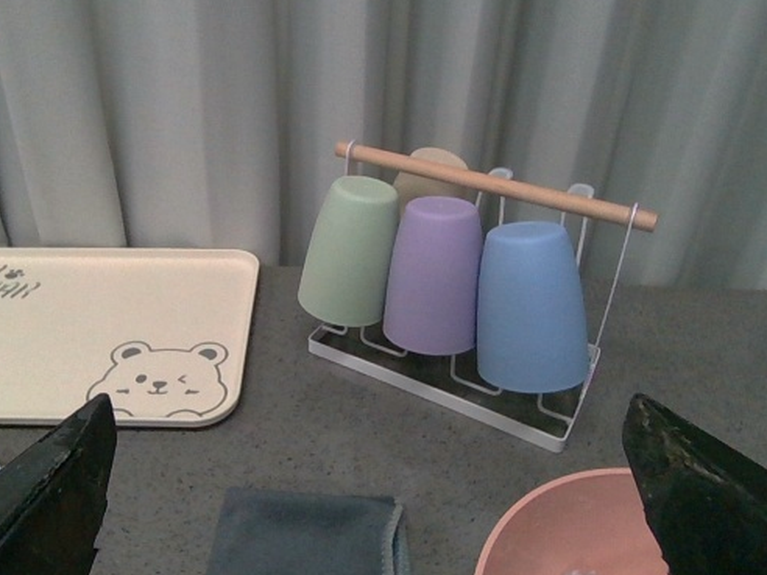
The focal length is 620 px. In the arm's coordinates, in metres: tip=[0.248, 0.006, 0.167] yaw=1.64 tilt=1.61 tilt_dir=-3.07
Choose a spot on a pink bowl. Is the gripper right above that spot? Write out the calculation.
Pink bowl: pixel (540, 552)
Going straight down, the gripper lands: below the image
Offset right in the image ≈ 0.108 m
Offset up in the image ≈ 0.134 m
Image right, in the arm's axes = (cos(yaw), sin(yaw)) = (cos(1.64), sin(1.64)) = (-0.069, 0.998)
Image up, in the arm's axes = (-sin(yaw), cos(yaw)) = (-0.998, -0.069)
Move = offset right × image right + offset up × image up = 0.108 × (-0.069, 0.998) + 0.134 × (-0.998, -0.069) = (-0.141, 0.099) m
New position = tip + move = (0.248, 0.006) + (-0.141, 0.099) = (0.107, 0.105) m
Distance to move = √((-0.141)² + 0.099²) = 0.172 m
Lined up (within 0.02 m)? 0.172 ≥ 0.02, so no
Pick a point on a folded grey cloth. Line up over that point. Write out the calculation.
Folded grey cloth: pixel (306, 569)
Going straight down, the gripper lands: below the image
Offset right in the image ≈ -0.013 m
Offset up in the image ≈ 0.167 m
Image right, in the arm's axes = (cos(yaw), sin(yaw)) = (cos(1.64), sin(1.64)) = (-0.069, 0.998)
Image up, in the arm's axes = (-sin(yaw), cos(yaw)) = (-0.998, -0.069)
Move = offset right × image right + offset up × image up = -0.013 × (-0.069, 0.998) + 0.167 × (-0.998, -0.069) = (-0.166, -0.024) m
New position = tip + move = (0.248, 0.006) + (-0.166, -0.024) = (0.082, -0.018) m
Distance to move = √((-0.166)² + (-0.024)²) = 0.168 m
Lined up already (within 0.02 m)? 0.168 ≥ 0.02, so no
